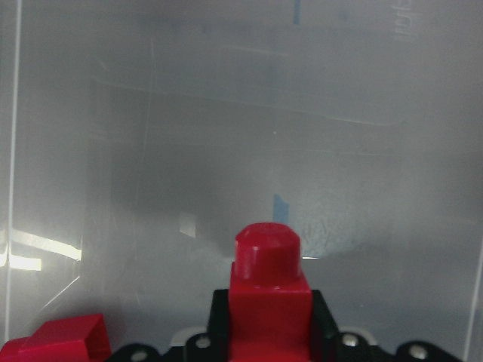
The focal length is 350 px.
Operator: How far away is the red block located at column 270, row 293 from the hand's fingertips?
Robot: 2.3 centimeters
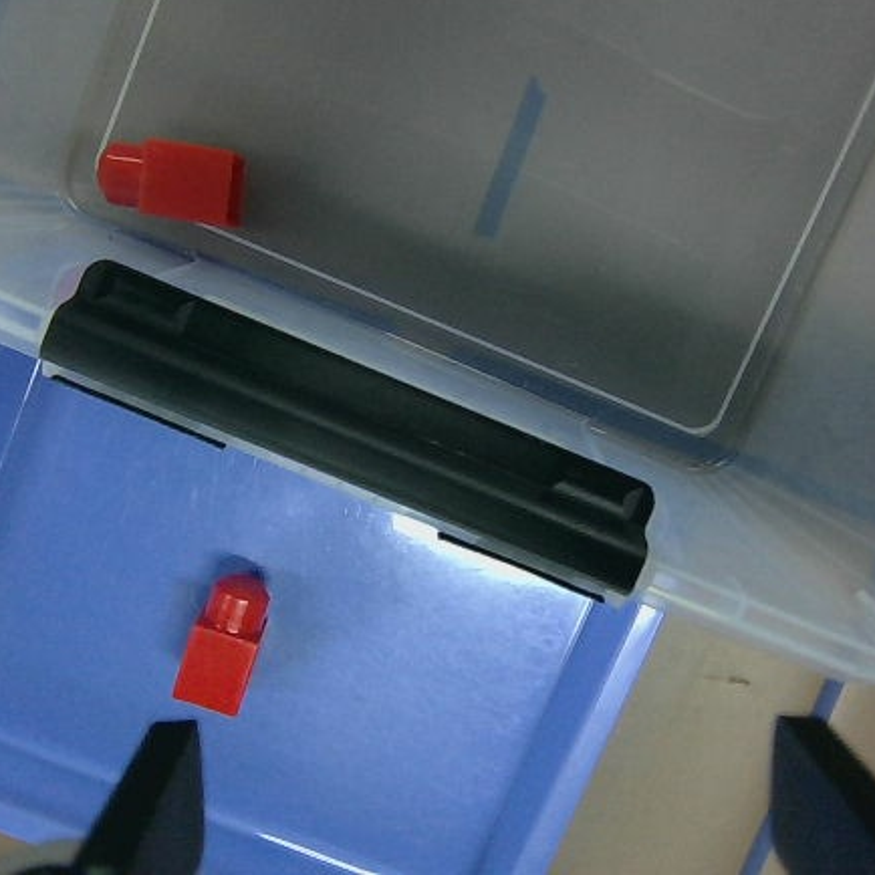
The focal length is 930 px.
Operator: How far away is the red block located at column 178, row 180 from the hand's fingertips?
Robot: 29.2 centimeters
